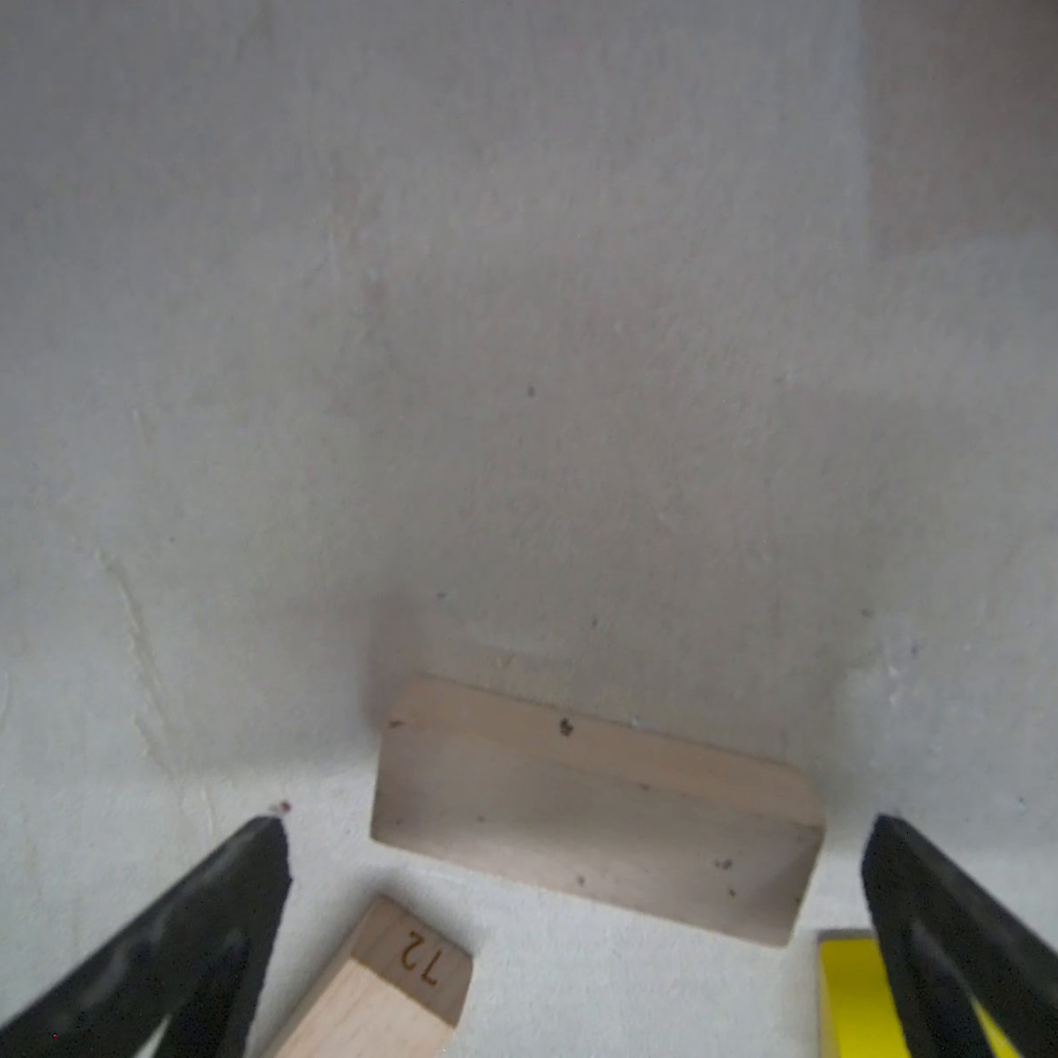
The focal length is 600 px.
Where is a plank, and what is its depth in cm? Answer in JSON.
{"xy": [594, 811], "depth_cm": 10.1}
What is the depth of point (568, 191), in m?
0.09
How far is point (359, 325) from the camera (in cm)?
10.0
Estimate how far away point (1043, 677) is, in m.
0.10
